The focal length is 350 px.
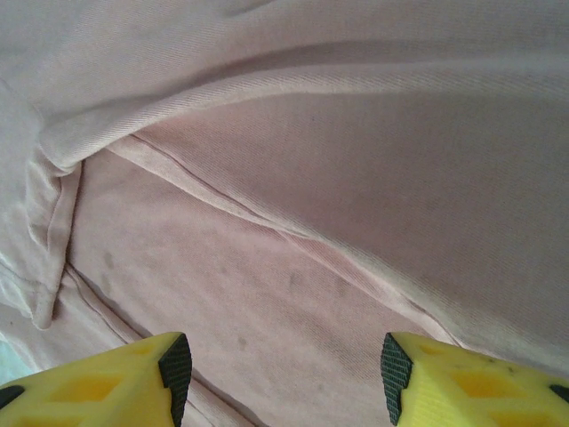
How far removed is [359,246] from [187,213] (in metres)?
0.079

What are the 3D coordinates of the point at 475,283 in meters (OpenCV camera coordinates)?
(0.059, 0.021, 0.108)

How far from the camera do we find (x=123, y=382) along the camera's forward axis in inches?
2.61

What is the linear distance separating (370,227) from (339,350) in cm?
4.9

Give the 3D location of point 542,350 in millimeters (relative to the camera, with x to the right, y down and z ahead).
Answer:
(76, 39, 102)

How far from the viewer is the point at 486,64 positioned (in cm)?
9.8

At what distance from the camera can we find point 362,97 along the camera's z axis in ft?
0.379

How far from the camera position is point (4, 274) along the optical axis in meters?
0.244

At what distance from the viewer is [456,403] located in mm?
58

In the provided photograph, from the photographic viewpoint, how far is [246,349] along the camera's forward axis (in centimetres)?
15.4

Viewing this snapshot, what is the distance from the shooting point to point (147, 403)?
6.8cm

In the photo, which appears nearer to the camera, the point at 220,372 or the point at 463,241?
the point at 463,241

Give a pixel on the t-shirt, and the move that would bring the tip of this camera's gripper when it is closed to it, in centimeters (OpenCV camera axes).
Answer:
(293, 222), offset (0.3, -3.3, 4.1)

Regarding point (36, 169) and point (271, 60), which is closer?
point (271, 60)

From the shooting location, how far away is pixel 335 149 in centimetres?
12.2

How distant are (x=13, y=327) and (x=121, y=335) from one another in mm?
120

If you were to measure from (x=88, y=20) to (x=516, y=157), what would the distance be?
0.195m

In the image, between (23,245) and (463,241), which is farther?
(23,245)
